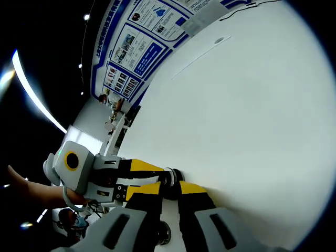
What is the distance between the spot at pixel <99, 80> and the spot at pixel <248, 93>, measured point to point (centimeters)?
401

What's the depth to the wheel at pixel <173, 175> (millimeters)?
125

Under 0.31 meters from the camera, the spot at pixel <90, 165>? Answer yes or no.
Yes.

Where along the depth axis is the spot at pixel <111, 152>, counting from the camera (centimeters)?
172

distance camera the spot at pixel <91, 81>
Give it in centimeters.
292

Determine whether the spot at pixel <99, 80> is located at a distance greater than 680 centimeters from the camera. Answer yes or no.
No.

